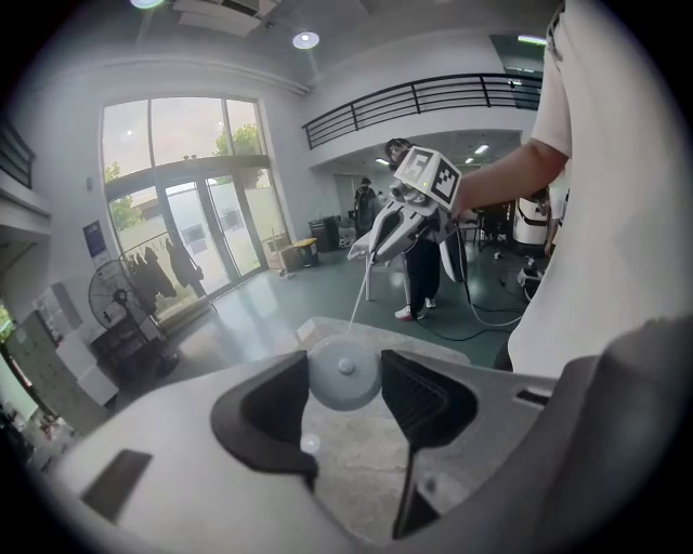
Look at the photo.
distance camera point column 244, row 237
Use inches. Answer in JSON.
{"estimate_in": 132.3}
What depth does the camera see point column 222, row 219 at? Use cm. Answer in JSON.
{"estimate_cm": 288.3}
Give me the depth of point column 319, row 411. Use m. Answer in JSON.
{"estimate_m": 0.350}
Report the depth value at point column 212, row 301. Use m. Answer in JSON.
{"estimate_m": 2.814}
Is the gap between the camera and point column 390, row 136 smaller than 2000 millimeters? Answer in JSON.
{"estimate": false}
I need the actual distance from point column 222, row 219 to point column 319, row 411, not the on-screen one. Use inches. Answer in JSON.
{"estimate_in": 151.8}
